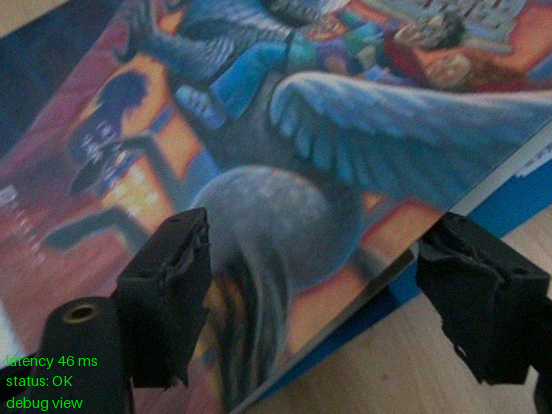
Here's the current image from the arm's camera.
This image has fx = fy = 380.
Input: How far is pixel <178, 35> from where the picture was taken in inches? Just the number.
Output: 5.6
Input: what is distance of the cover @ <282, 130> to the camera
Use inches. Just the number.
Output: 4.9
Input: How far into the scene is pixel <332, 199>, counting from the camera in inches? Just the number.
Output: 4.4
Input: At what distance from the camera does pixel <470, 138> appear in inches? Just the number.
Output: 4.4
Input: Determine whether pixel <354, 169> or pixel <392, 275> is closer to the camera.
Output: pixel <392, 275>
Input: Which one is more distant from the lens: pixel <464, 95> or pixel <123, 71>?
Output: pixel <123, 71>
